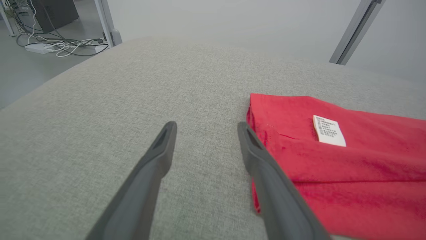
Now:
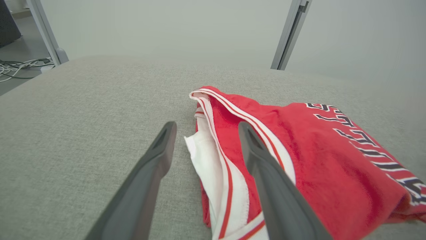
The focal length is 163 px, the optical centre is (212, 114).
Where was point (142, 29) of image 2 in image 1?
[194, 13]
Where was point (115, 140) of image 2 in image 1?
[190, 120]
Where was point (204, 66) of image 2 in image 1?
[266, 54]
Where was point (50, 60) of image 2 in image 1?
[103, 41]
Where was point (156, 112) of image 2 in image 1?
[226, 97]
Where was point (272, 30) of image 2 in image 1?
[337, 20]
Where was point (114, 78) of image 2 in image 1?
[178, 59]
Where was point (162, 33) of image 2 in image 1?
[214, 19]
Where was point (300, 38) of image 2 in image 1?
[368, 32]
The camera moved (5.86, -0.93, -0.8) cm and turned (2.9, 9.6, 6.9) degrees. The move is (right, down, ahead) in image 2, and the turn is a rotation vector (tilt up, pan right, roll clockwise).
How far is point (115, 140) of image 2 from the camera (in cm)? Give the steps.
In image 1: (190, 120)
Lens distortion: small
Without the rotation = (190, 120) rotated by (-2.9, -9.6, -6.9) degrees = (163, 133)
Shift in x = 163 - 115 = 48 px
Pixels from centre = 163 - 212 = -49 px
Depth = (focal length * move right - pixels from centre * move ahead) / shift = (163 * 5.86 - (-49) * (-0.8)) / 48 = (955.18 - 39.2) / 48 = 915.98 / 48 = 19.1 cm
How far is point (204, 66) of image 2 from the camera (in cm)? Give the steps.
In image 1: (266, 54)
Lens distortion: small
Without the rotation = (266, 54) rotated by (-2.9, -9.6, -6.9) degrees = (230, 61)
Shift in x = 230 - 204 = 26 px
Pixels from centre = 230 - 212 = 18 px
Depth = (focal length * move right - pixels from centre * move ahead) / shift = (163 * 5.86 - 18 * (-0.8)) / 26 = (955.18 - (-14.4)) / 26 = 969.58 / 26 = 37.3 cm
